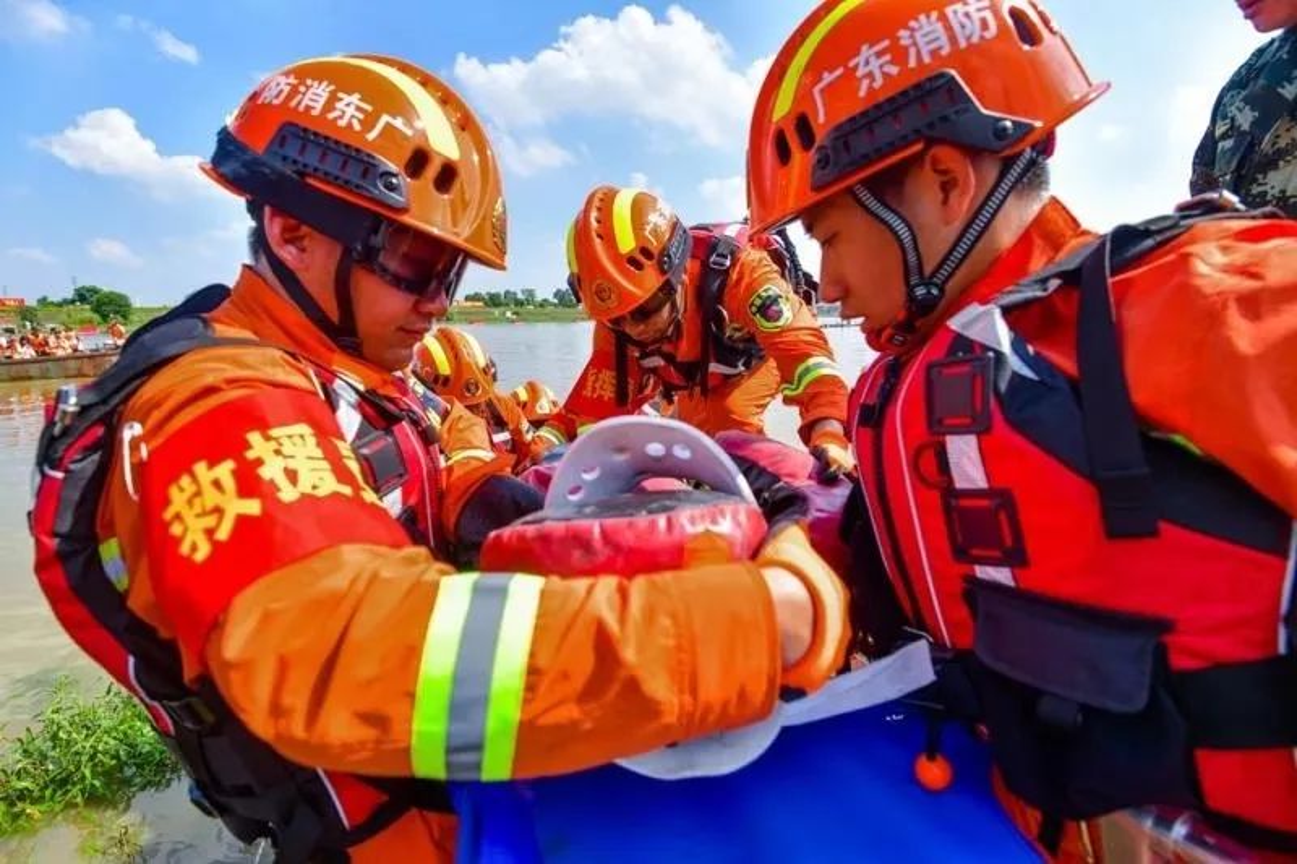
- The orange helmet near (365, 174): how wide? Roughly is fine. Reply in plain English.
- Side to side, the width of the orange helmet near (365, 174) is about 10 inches.
- How far is the sunglasses near (415, 265) from me, looking through this camera? Roughly is fine. Reply in plain English.
- From the lens, the sunglasses near (415, 265) are about 38 inches away.
- Figure out whether the orange helmet near (365, 174) or the orange uniform jacket near (393, 605) is nearer the camera. Reply in plain English.
- Depth-wise, of the orange uniform jacket near (393, 605) and the orange helmet near (365, 174), the nearer is the orange uniform jacket.
- Tell me the distance between the camera and the red life vest near (154, 660). Roughly is fine. Reply in plain English.
- Looking through the camera, the red life vest near (154, 660) is about 31 inches away.
